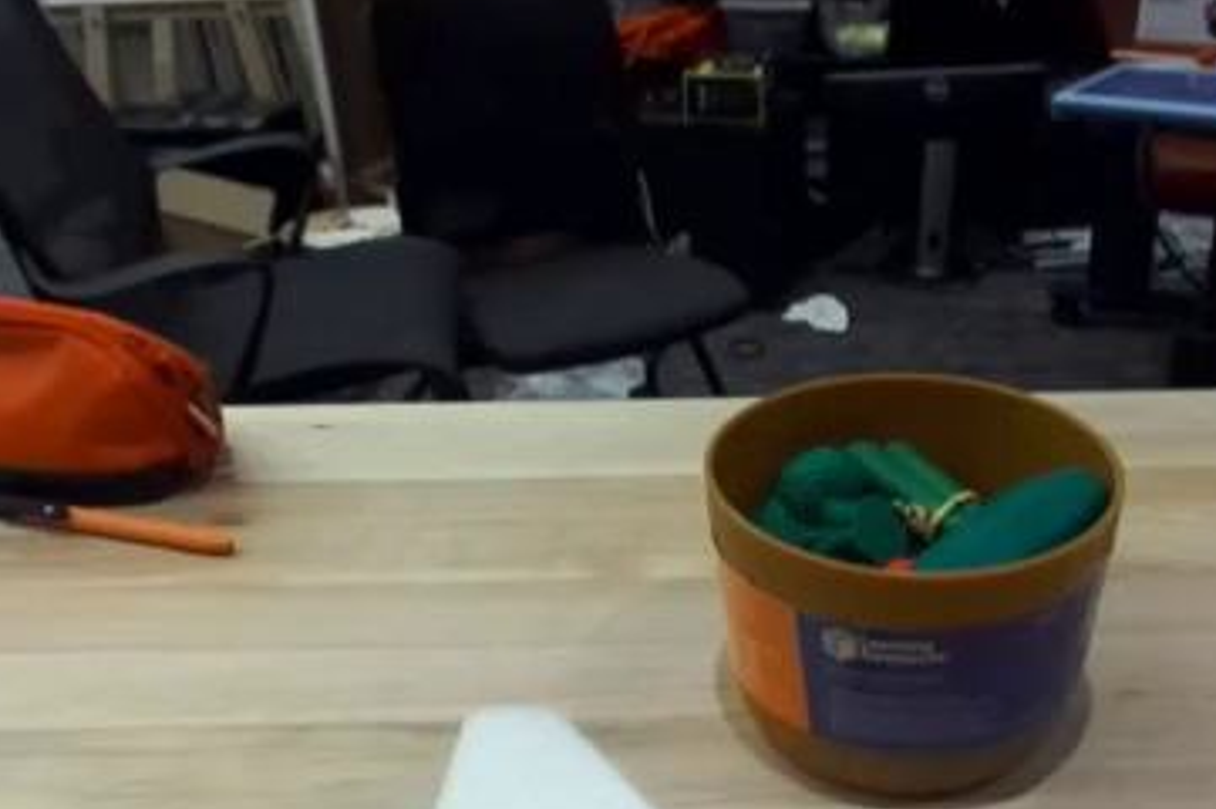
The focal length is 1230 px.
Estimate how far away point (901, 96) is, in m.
3.19
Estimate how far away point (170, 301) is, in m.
1.47
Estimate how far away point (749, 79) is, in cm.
297.8
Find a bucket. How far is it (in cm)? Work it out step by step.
Location: (904, 669)
Opposite edges: (722, 584), (1099, 584)
Size in pixels = 1099 − 722 = 377 px
True size ≈ 11.8 cm
Depth = focal length × true size ÷ size in pixels = 1230 × 11.8 ÷ 377 = 38.5 cm
